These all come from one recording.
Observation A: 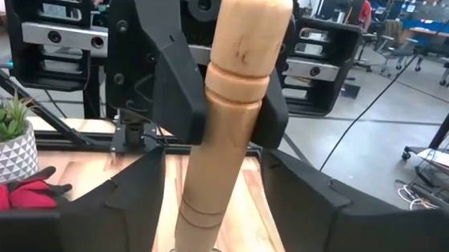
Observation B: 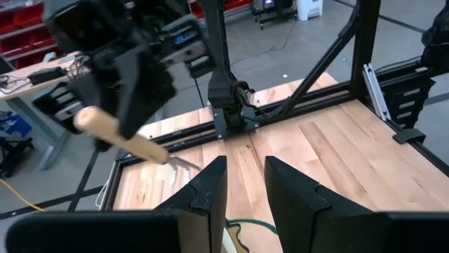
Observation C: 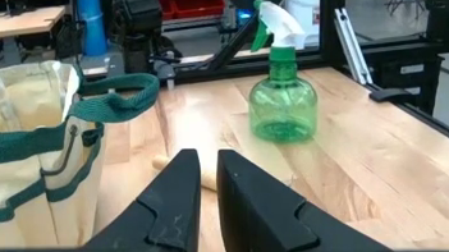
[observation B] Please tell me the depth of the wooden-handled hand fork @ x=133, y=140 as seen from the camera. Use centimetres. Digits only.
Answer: 19.0
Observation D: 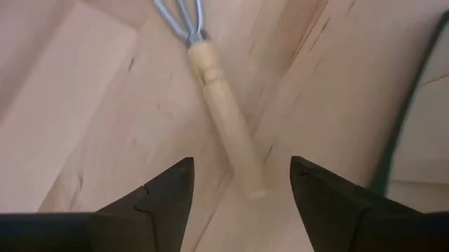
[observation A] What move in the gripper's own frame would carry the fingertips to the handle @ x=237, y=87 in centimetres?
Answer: right 0.2, up 3.7, back 2.8
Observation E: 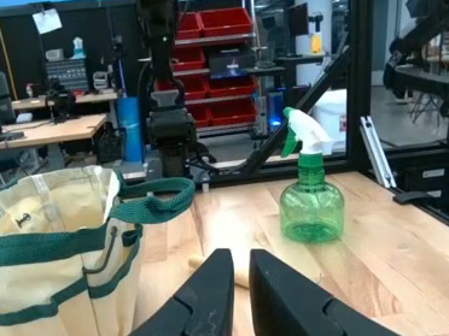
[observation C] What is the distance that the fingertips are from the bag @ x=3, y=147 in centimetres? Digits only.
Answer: 18.5
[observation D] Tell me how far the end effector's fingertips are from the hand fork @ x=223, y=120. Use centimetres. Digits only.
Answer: 3.0
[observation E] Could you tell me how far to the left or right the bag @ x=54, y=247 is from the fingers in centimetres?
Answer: left 11.2
